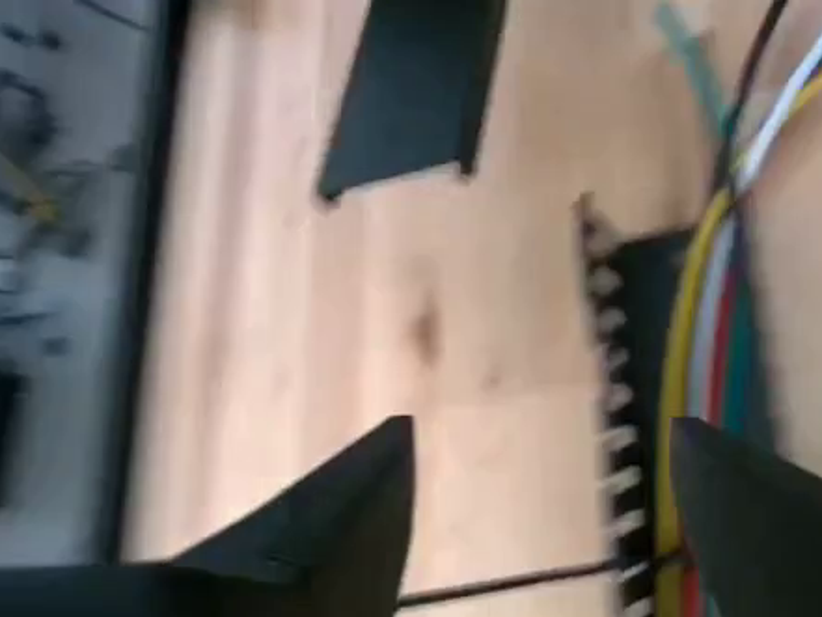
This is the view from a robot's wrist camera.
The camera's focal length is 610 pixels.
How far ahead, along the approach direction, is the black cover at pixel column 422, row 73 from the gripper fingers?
8.7 centimetres along the approach axis.

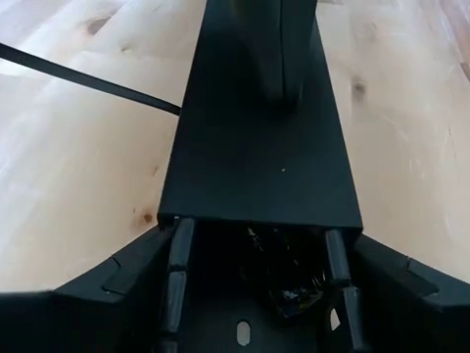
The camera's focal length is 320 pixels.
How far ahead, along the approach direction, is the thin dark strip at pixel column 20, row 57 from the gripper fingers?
11.7 centimetres along the approach axis.

